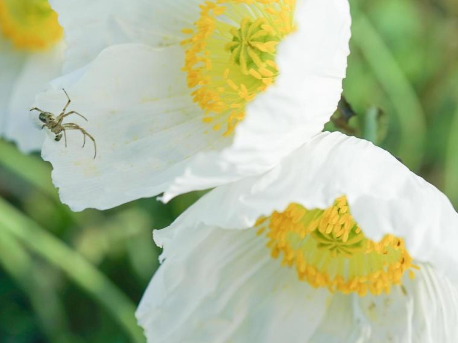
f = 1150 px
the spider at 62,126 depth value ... 22.6 cm
